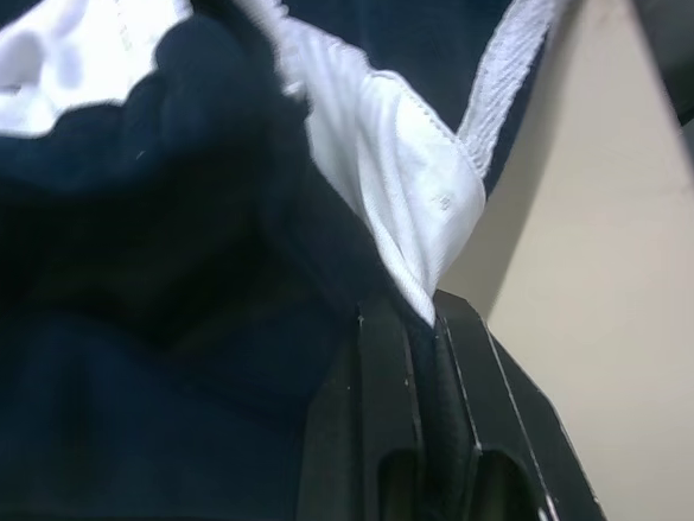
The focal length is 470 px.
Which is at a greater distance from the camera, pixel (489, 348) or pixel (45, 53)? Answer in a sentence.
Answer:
Of pixel (489, 348) and pixel (45, 53), the one sitting further away is pixel (45, 53).
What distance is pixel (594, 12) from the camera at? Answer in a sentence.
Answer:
The z-distance from the camera to pixel (594, 12) is 15.4 cm.
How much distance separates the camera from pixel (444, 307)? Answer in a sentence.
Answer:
Looking through the camera, pixel (444, 307) is about 7.7 cm away.
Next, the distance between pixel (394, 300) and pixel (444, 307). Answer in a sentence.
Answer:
The distance of pixel (394, 300) from pixel (444, 307) is about 0.8 cm.
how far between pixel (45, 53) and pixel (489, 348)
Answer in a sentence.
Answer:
The distance from pixel (45, 53) to pixel (489, 348) is 13.7 cm.
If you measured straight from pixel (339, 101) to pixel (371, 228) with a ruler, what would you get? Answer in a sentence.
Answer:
Going straight from pixel (339, 101) to pixel (371, 228) covers 3.6 cm.
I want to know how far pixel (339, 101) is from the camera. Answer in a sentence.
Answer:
The z-distance from the camera to pixel (339, 101) is 11.0 cm.
